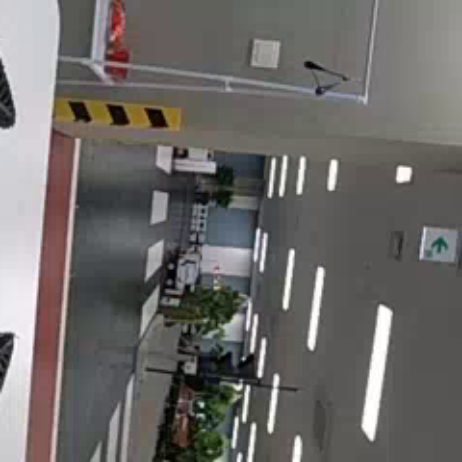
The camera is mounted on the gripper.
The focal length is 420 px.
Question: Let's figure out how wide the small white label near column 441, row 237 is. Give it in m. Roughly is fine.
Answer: 0.2 metres

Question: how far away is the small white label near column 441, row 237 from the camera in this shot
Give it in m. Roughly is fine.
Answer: 2.7 metres

